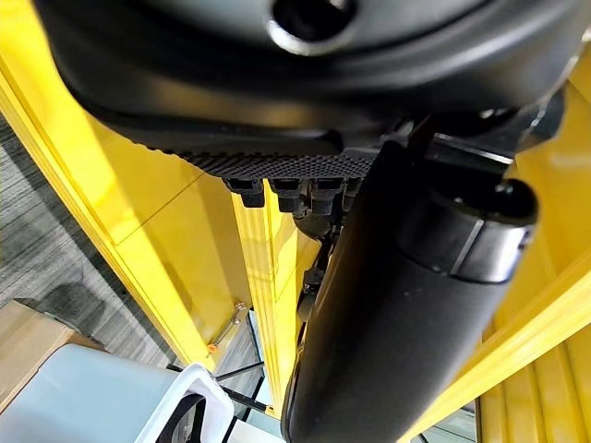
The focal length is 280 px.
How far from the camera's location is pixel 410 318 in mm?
63

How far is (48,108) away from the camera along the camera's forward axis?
45.5 cm

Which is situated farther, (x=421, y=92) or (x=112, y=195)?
(x=112, y=195)

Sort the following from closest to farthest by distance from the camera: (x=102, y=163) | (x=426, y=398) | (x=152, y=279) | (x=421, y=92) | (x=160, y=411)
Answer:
(x=421, y=92) < (x=426, y=398) < (x=160, y=411) < (x=102, y=163) < (x=152, y=279)

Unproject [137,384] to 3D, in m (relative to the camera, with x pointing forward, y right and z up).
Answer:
(0.497, -0.306, -0.268)

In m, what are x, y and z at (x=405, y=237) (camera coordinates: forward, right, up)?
(0.056, 0.019, -0.001)

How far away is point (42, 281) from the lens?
26.99 inches

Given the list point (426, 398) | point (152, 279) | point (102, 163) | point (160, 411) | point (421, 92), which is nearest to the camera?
point (421, 92)

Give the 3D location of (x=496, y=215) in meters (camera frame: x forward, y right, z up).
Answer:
(0.051, 0.034, 0.003)

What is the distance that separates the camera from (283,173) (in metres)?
0.088

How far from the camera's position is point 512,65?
0.041 metres

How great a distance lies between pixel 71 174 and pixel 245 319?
0.831 metres

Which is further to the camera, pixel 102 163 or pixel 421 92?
pixel 102 163

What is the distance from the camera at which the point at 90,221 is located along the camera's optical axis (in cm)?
57.8

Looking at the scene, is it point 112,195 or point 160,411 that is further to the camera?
point 112,195

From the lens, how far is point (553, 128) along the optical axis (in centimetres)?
5.2

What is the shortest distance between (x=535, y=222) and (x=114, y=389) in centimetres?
65.0

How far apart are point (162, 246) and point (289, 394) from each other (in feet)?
2.373

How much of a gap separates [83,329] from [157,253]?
0.351 meters

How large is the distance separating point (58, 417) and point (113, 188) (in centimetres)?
42.9

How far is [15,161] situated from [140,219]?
27.0 cm

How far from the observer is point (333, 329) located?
7.2 centimetres

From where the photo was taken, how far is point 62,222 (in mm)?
697
